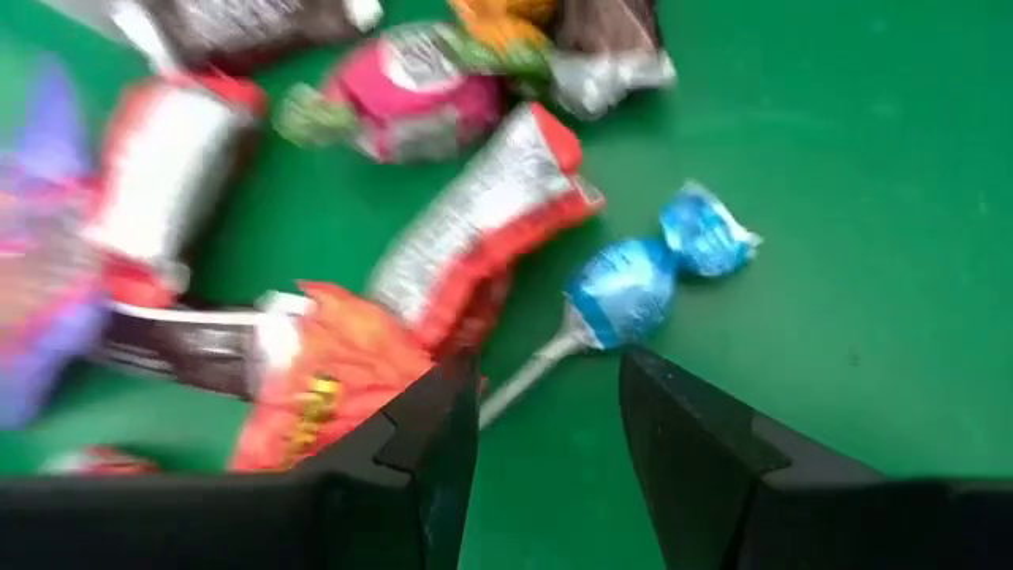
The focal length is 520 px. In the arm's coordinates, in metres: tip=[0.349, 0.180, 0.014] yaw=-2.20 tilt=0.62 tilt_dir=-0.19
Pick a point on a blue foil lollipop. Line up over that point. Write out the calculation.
Blue foil lollipop: at (624, 293)
Where the gripper would land: (563, 375)
Error right in the picture ≈ 0.015 m
Error up in the picture ≈ 0.016 m
Picture right, in the arm's axes = (cos(yaw), sin(yaw)) = (cos(-2.20), sin(-2.20)) = (-0.589, -0.808)
Picture up, in the arm's axes = (-sin(yaw), cos(yaw)) = (0.808, -0.589)
Move = error right × picture right + error up × picture up = 0.015 × (-0.589, -0.808) + 0.016 × (0.808, -0.589) = (0.004, -0.022) m
New position = tip + move = (0.349, 0.180) + (0.004, -0.022) = (0.353, 0.158) m
Distance to move = √(0.004² + (-0.022)²) = 0.022 m
Already lined up (within 0.02 m)? 0.022 ≥ 0.02, so no
